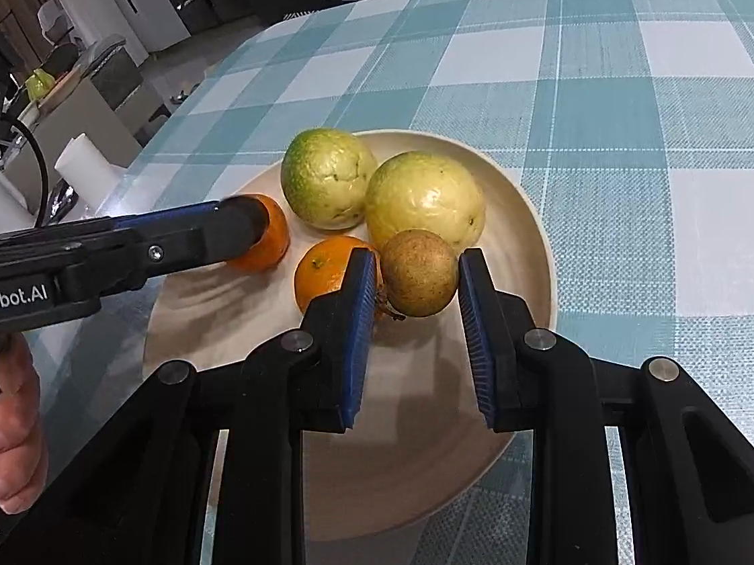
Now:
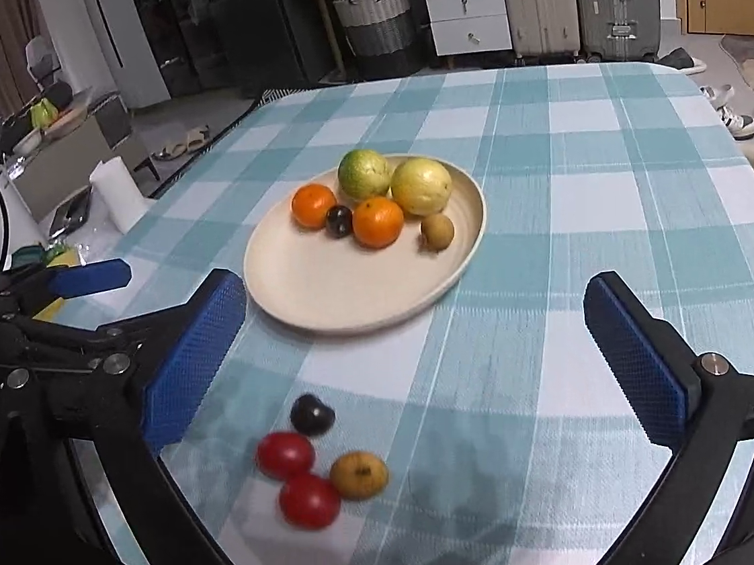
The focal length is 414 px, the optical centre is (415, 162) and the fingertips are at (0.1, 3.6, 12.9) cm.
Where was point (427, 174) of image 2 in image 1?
[429, 198]
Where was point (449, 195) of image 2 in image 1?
[480, 230]
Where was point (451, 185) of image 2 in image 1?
[484, 211]
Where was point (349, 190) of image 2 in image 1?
[297, 211]
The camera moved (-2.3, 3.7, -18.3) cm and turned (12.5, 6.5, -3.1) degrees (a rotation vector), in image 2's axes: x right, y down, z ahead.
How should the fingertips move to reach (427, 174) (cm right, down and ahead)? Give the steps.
Same point in image 1: (429, 198)
Lens distortion: small
Without the rotation = (429, 198) rotated by (-12.5, -6.5, 3.1) degrees = (377, 292)
Shift in y = 292 − 174 = 118 px
Pixels from centre = 292 − 162 = 130 px
Depth = (focal length × move down − pixels from centre × move ahead) / shift = (414 × 3.7 − 130 × (-18.3)) / 118 = (1531.8 − (-2379)) / 118 = 3910.8 / 118 = 33.1 cm
Right of the camera = (x − centre x) × depth / focal length = (427 − 415) × 33.1 / 414 = 1.0 cm
Down from the camera = (y − centre y) × depth / focal length = (174 − 162) × 33.1 / 414 = 1.0 cm
Offset = (right, down, depth) − fingertips = (1.0, 1.0, 33.1) − (0.1, 3.6, 12.9) = (0.9, -2.6, 20.2) cm
Between the fingers? no
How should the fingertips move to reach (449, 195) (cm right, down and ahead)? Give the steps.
Same point in image 1: (480, 230)
Lens distortion: small
Without the rotation = (480, 230) rotated by (-12.5, -6.5, 3.1) degrees = (428, 329)
Shift in y = 329 − 195 = 134 px
Pixels from centre = 329 − 162 = 167 px
Depth = (focal length × move down − pixels from centre × move ahead) / shift = (414 × 3.7 − 167 × (-18.3)) / 134 = (1531.8 − (-3056.1)) / 134 = 4587.9 / 134 = 34.2 cm
Right of the camera = (x − centre x) × depth / focal length = (449 − 415) × 34.2 / 414 = 2.8 cm
Down from the camera = (y − centre y) × depth / focal length = (195 − 162) × 34.2 / 414 = 2.7 cm
Offset = (right, down, depth) − fingertips = (2.8, 2.7, 34.2) − (0.1, 3.6, 12.9) = (2.7, -0.9, 21.3) cm
Between the fingers? no
